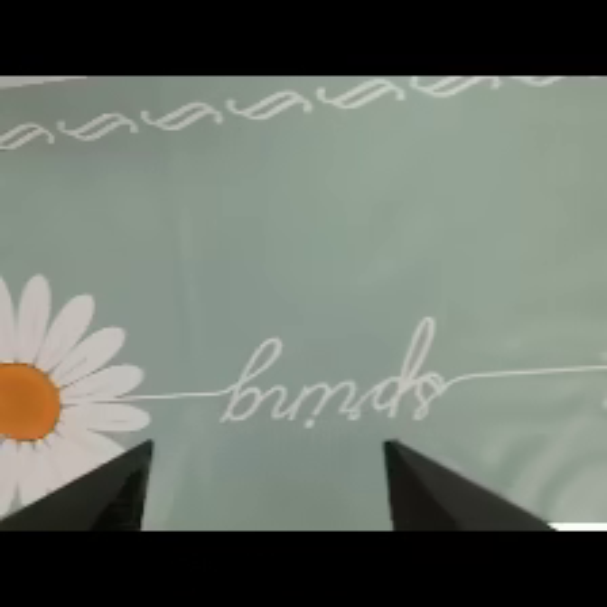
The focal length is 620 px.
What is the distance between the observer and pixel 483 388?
10.87 inches

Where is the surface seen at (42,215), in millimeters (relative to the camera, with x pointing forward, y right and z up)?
(279, -99, 55)

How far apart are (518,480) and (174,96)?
0.23 m

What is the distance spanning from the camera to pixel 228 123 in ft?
0.85

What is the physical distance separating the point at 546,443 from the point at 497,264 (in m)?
0.09

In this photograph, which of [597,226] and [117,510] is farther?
[597,226]

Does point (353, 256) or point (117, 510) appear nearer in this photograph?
point (117, 510)

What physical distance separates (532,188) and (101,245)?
0.18 m

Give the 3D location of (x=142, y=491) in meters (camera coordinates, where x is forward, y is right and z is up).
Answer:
(0.183, -0.036, -0.045)

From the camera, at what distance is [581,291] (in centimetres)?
26.1

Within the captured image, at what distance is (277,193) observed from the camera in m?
0.27

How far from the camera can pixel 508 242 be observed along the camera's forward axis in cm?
25.9

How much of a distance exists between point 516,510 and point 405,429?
14.3cm

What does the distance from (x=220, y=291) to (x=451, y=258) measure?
0.10m

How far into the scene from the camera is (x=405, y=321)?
0.893ft

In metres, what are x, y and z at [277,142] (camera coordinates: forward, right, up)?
(0.259, 0.006, 0.082)

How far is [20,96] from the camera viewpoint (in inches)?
10.51

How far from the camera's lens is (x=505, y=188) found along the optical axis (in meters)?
0.25

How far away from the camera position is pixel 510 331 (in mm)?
268

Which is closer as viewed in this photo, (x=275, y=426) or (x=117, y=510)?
(x=117, y=510)

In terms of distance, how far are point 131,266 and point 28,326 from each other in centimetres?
5.9
